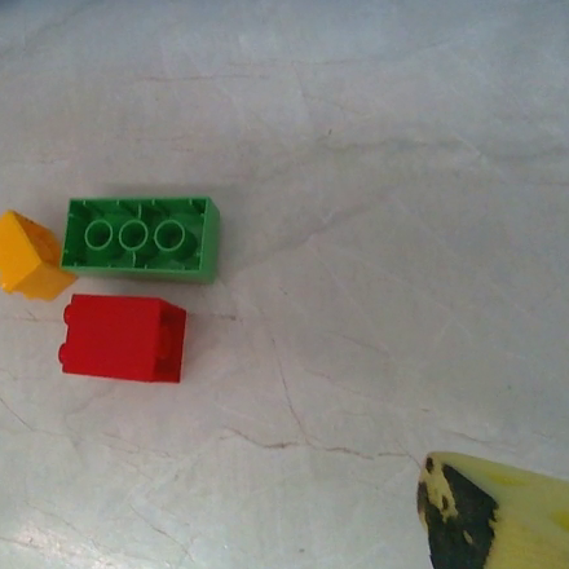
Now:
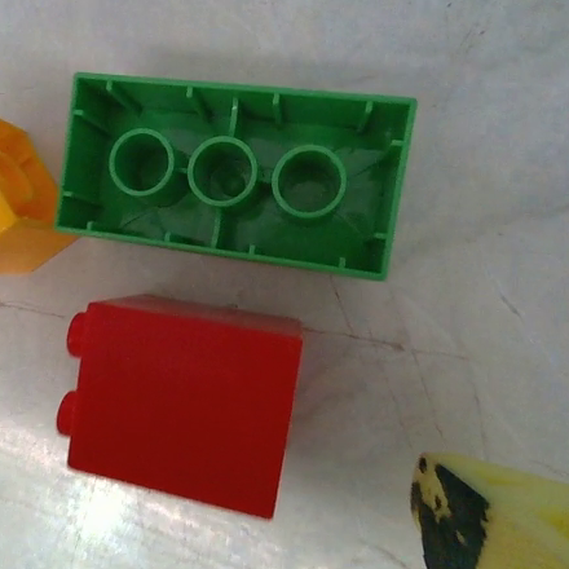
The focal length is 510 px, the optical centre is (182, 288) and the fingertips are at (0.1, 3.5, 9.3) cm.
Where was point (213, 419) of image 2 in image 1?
[126, 339]
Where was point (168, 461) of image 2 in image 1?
[106, 361]
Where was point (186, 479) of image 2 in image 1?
[118, 369]
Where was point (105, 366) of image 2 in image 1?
[80, 324]
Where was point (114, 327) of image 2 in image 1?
[83, 305]
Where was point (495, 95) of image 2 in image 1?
[266, 193]
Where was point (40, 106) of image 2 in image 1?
[56, 217]
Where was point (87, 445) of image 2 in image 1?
[72, 361]
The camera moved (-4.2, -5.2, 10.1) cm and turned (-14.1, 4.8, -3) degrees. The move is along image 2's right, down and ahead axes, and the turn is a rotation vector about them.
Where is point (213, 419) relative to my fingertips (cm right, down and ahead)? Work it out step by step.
In image 1: (126, 339)
Lens distortion: small
With the camera's turn undone = (126, 339) rotated by (14.1, -4.8, 3) degrees = (82, 208)
Parallax in y = 208 - 419 = -211 px
Pixels from centre = 208 - 288 = -80 px
Depth = (focal length · move down - pixels from centre · move ahead) / parallax = (510 · (-5.2) - (-80) · 10.1) / (-211) = (-2652 - (-808)) / (-211) = -1844 / (-211) = 8.7 cm
Right of the camera = (x - centre x) · depth / focal length = (213 - 182) · 8.7 / 510 = 0.5 cm
Down from the camera = (y - centre y) · depth / focal length = (419 - 288) · 8.7 / 510 = 2.2 cm
From the fingertips = (right, down, depth) - fingertips = (0.5, 2.2, 8.7) - (0.1, 3.5, 9.3) = (0.4, -1.3, -0.6) cm
Between the fingers? maybe
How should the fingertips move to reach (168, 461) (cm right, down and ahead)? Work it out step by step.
In image 1: (106, 361)
Lens distortion: small
With the camera's turn undone = (106, 361) rotated by (14.1, -4.8, 3) degrees = (61, 230)
Parallax in y = 230 - 461 = -231 px
Pixels from centre = 230 - 288 = -58 px
Depth = (focal length · move down - pixels from centre · move ahead) / parallax = (510 · (-5.2) - (-58) · 10.1) / (-231) = (-2652 - (-585.8)) / (-231) = -2066.2 / (-231) = 8.9 cm
Right of the camera = (x - centre x) · depth / focal length = (168 - 182) · 8.9 / 510 = -0.2 cm
Down from the camera = (y - centre y) · depth / focal length = (461 - 288) · 8.9 / 510 = 3.0 cm
From the fingertips = (right, down, depth) - fingertips = (-0.2, 3.0, 8.9) - (0.1, 3.5, 9.3) = (-0.3, -0.5, -0.4) cm
Between the fingers? yes
